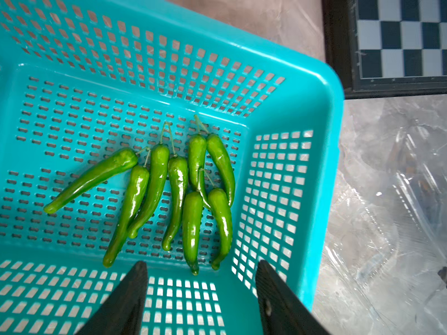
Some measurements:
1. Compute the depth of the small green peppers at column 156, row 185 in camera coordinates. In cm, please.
20.5cm
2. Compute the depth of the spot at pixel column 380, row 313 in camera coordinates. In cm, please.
33.8cm
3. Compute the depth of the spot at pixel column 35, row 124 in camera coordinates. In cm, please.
18.7cm
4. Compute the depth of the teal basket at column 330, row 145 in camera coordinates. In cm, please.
16.9cm
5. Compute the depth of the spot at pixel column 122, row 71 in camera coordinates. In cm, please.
19.5cm
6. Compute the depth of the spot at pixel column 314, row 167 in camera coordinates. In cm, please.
17.3cm
